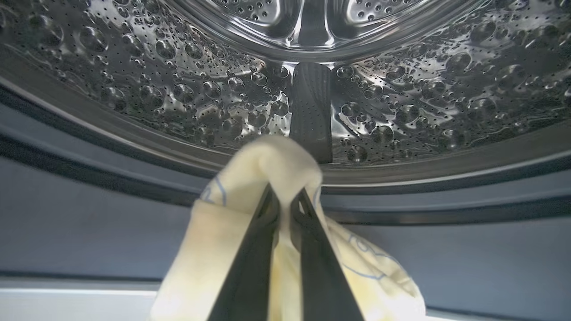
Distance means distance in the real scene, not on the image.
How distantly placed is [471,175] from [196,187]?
189mm

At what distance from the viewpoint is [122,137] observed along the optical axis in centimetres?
15.6

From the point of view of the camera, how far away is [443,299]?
128 millimetres

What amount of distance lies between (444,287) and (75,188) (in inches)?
9.03

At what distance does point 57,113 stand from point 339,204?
19.7 cm

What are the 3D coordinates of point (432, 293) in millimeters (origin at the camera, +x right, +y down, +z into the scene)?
(91, 85, 132)

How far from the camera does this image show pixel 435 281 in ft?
0.43

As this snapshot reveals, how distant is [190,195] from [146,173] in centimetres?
3.5

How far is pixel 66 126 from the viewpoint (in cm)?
12.7

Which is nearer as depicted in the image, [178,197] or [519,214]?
[519,214]

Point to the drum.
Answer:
[178,89]

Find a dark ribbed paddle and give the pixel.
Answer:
(311, 111)

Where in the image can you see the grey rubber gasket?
(89, 214)

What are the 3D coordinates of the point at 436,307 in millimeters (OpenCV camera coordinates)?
(92, 93, 129)

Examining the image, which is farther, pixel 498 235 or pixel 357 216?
pixel 357 216

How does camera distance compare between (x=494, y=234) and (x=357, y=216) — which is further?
(x=357, y=216)

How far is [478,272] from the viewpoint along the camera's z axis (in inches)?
4.80

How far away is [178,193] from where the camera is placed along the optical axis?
16.3cm

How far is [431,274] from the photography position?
0.442 ft

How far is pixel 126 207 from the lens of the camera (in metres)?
0.14
